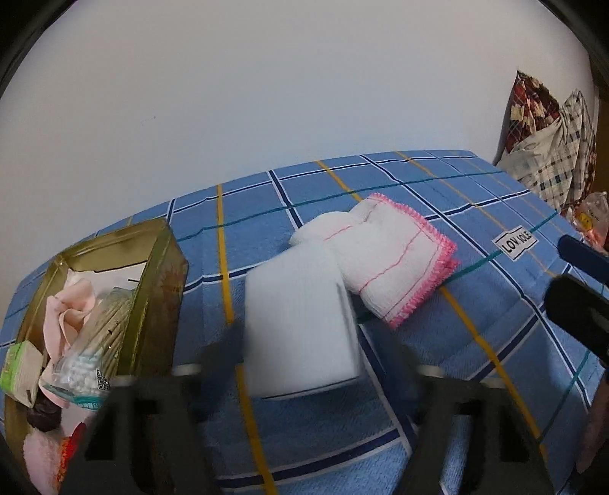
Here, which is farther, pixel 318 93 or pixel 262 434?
pixel 318 93

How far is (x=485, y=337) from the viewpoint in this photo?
126 mm

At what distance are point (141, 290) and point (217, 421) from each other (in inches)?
3.68

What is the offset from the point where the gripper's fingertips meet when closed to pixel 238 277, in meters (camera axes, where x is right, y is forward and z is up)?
(-0.056, 0.059, 0.022)

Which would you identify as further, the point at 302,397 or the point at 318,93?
the point at 318,93

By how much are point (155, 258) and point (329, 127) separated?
0.29 metres

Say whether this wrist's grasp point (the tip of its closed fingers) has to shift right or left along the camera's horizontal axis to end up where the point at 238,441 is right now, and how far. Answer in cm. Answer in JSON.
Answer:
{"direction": "left", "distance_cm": 3.8}

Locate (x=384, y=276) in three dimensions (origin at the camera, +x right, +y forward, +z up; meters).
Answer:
(0.048, 0.142, -0.010)

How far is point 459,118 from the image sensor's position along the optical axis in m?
0.34

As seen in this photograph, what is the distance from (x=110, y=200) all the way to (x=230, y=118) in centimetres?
22.3

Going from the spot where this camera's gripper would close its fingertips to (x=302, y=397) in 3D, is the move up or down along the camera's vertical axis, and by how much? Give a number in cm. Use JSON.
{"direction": "down", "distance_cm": 4.3}

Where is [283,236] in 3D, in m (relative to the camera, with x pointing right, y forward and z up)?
(-0.022, 0.222, 0.023)

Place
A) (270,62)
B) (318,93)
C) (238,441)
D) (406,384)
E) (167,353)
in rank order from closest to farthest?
(406,384) < (238,441) < (167,353) < (270,62) < (318,93)

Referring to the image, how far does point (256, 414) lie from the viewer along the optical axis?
0.367 ft

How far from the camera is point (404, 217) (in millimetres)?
169

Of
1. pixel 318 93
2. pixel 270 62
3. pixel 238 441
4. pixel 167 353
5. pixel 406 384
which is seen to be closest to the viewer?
pixel 406 384

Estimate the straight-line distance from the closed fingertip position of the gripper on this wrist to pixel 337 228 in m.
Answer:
0.08

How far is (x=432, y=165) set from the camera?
0.33 metres

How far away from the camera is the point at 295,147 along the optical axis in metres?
0.32

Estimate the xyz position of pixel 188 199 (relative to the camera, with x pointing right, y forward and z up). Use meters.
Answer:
(-0.170, 0.301, 0.089)

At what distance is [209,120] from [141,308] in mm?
255

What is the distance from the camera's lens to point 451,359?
0.12 meters

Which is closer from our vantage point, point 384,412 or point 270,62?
point 384,412

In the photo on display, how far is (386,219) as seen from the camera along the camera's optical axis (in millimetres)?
175

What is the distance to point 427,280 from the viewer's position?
13.4cm

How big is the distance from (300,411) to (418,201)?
248mm

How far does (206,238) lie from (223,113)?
6.69 inches
